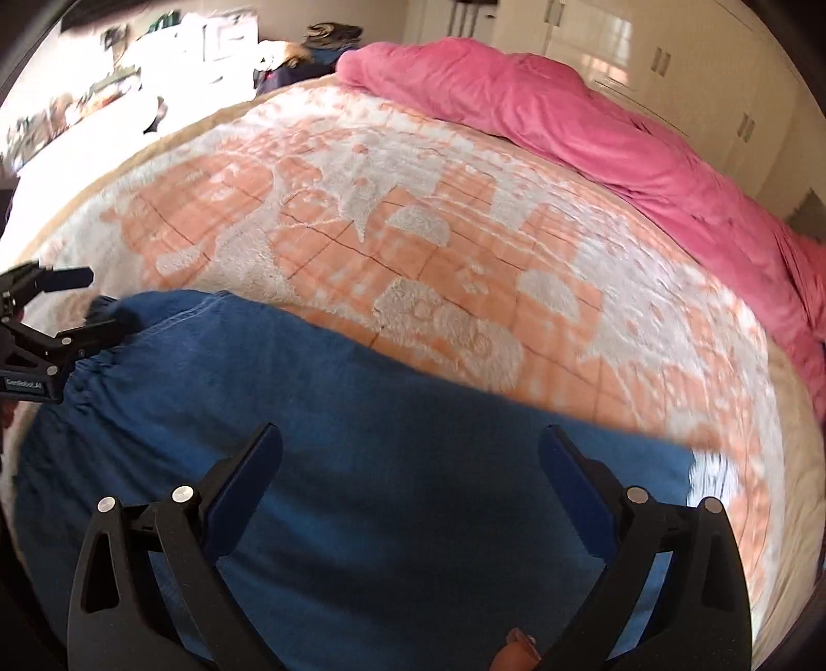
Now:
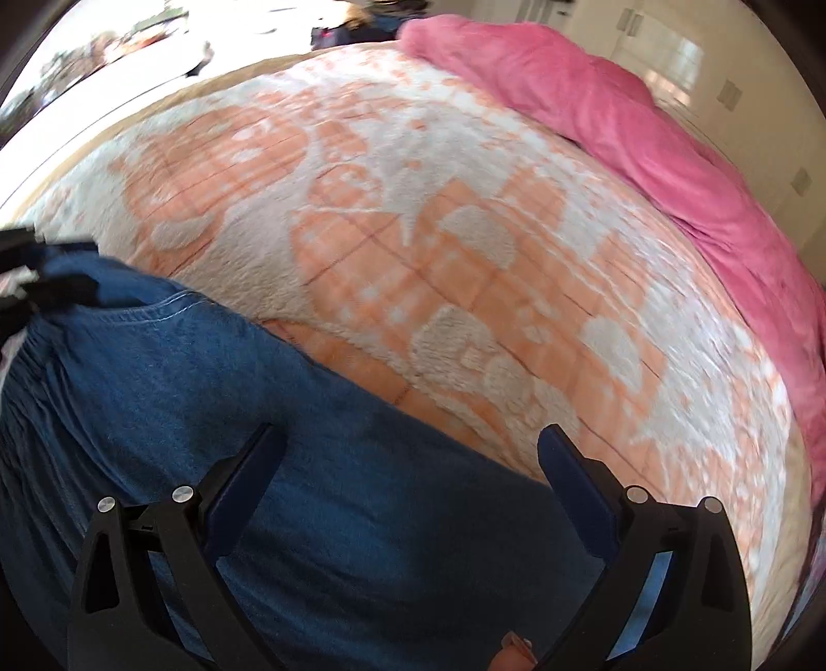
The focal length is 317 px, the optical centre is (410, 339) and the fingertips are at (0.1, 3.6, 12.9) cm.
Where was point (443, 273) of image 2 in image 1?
[392, 256]
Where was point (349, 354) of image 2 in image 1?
[329, 319]
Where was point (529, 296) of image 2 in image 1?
[466, 263]
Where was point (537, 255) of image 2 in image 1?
[470, 233]
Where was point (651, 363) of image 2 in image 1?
[589, 299]
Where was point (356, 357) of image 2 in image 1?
[334, 320]
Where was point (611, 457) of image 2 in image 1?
[562, 375]
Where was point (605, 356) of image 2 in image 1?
[542, 298]
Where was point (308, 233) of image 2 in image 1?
[284, 244]
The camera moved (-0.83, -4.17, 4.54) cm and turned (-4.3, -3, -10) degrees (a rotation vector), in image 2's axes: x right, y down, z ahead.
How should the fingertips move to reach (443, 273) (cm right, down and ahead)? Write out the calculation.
Same point in image 1: (392, 256)
Lens distortion: small
Without the rotation = (392, 256) rotated by (4.3, 3, 10) degrees = (425, 230)
Parallax in y = 230 - 273 = -43 px
Pixels from centre = 230 - 339 = -109 px
Depth = (focal length * move down - pixels from centre * move ahead) / parallax = (317 * (-4.17) - (-109) * 4.54) / (-43) = (-1321.89 - (-494.86)) / (-43) = -827.03 / (-43) = 19.2 cm
Right of the camera = (x - centre x) * depth / focal length = (443 - 410) * 19.2 / 317 = 2.0 cm
Down from the camera = (y - centre y) * depth / focal length = (273 - 339) * 19.2 / 317 = -4.0 cm
From the fingertips = (right, down, depth) - fingertips = (2.0, -4.0, 19.2) - (0.1, 3.6, 12.9) = (1.9, -7.6, 6.3) cm
Between the fingers? no
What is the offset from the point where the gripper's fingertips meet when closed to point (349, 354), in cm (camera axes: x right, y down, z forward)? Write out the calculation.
Same point in image 1: (329, 319)
Lens distortion: small
Without the rotation = (329, 319) rotated by (4.3, 3, 10) degrees = (352, 283)
Parallax in y = 283 - 354 = -71 px
Pixels from centre = 283 - 339 = -56 px
Depth = (focal length * move down - pixels from centre * move ahead) / parallax = (317 * (-4.17) - (-56) * 4.54) / (-71) = (-1321.89 - (-254.24)) / (-71) = -1067.65 / (-71) = 15.0 cm
Right of the camera = (x - centre x) * depth / focal length = (349 - 410) * 15.0 / 317 = -2.9 cm
Down from the camera = (y - centre y) * depth / focal length = (354 - 339) * 15.0 / 317 = 0.7 cm
From the fingertips = (right, down, depth) - fingertips = (-2.9, 0.7, 15.0) - (0.1, 3.6, 12.9) = (-3.0, -2.9, 2.1) cm
Between the fingers? no
